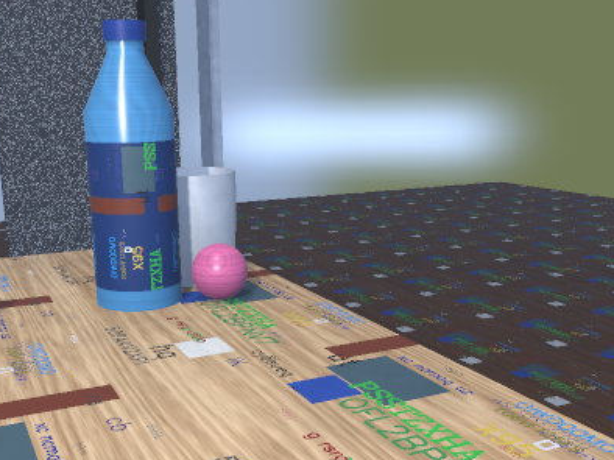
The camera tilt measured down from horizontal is 10 deg.
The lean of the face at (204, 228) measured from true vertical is 2 deg.
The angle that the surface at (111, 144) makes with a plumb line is 1 deg.
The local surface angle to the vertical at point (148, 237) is 0 deg.
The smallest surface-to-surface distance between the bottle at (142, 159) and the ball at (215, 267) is 0.008 m.
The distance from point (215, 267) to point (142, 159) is 0.093 m.
